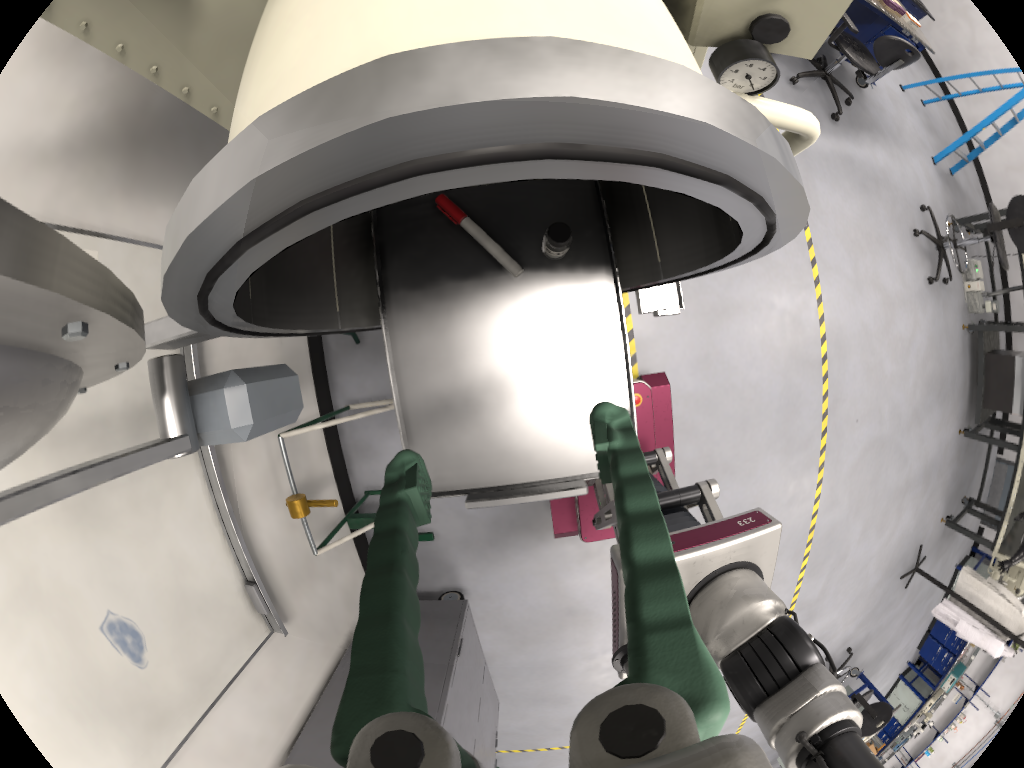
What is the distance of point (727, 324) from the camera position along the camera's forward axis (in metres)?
1.450

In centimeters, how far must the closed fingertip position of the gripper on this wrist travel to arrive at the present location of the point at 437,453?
26.1

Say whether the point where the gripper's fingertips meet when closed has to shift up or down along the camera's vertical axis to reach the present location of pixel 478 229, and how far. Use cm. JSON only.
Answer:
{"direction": "up", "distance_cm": 20.1}

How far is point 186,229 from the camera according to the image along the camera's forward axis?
0.225ft

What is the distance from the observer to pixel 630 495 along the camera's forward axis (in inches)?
3.73

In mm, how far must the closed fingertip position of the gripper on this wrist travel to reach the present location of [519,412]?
233

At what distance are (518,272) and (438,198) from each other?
12.8 cm

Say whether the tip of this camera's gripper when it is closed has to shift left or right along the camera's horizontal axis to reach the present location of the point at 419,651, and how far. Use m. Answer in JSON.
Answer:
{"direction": "left", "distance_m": 0.020}

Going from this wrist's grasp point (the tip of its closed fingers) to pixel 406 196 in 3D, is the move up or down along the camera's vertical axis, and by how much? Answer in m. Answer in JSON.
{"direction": "up", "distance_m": 0.087}

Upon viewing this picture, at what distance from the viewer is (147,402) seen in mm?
551

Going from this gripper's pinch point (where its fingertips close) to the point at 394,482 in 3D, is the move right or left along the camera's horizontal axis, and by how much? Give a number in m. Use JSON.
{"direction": "left", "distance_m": 0.049}

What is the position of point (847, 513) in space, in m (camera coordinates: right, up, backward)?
(2.222, -0.858, -1.540)

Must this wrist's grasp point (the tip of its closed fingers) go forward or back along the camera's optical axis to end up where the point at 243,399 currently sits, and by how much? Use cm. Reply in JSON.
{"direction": "forward", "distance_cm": 6.0}

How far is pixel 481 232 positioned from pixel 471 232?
0.011m

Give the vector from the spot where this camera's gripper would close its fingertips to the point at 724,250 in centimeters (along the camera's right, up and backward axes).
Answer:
(16.7, 13.6, -6.3)

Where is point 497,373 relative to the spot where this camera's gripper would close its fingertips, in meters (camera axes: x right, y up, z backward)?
(-0.014, 0.044, -0.229)

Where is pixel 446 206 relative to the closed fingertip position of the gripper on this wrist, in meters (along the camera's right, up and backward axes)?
(-0.072, 0.231, -0.196)

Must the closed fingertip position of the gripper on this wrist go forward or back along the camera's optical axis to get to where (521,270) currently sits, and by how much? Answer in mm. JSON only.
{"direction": "forward", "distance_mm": 204}

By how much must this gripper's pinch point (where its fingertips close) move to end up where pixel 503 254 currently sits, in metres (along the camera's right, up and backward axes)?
(-0.007, 0.172, -0.202)
